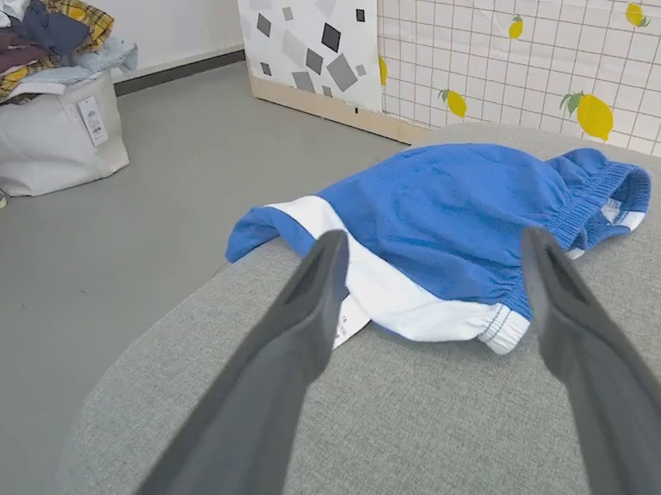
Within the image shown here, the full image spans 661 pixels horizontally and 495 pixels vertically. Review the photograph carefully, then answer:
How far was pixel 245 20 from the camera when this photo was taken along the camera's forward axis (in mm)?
1397

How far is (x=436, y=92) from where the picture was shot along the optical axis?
1.09 metres

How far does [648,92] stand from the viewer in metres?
0.76

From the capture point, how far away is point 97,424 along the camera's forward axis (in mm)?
290

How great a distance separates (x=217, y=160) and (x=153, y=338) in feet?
3.40

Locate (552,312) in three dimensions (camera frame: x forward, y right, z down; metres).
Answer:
(0.081, 0.042, 0.013)

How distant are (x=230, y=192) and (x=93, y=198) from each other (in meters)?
0.33

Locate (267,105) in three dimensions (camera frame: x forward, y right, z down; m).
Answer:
(1.585, -0.218, -0.496)

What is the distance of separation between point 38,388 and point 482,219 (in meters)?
0.77

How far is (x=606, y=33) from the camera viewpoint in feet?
2.50

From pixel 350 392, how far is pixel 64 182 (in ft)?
3.93

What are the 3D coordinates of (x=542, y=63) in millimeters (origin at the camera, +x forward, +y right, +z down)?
(873, 448, -395)

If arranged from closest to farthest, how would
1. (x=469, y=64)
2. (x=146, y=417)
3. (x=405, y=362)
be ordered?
(x=405, y=362), (x=146, y=417), (x=469, y=64)

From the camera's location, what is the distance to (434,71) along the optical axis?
106.1 centimetres

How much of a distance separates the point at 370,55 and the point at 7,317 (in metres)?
0.96

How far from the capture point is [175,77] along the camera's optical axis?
1.84 metres

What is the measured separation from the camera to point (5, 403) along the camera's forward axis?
0.76m

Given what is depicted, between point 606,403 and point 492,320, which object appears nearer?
point 606,403

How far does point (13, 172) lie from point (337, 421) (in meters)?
1.23

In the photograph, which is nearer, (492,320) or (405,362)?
(492,320)

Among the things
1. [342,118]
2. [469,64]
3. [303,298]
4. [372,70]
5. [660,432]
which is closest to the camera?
[660,432]

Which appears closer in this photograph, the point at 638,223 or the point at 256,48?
the point at 638,223

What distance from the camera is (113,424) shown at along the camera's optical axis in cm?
28.4
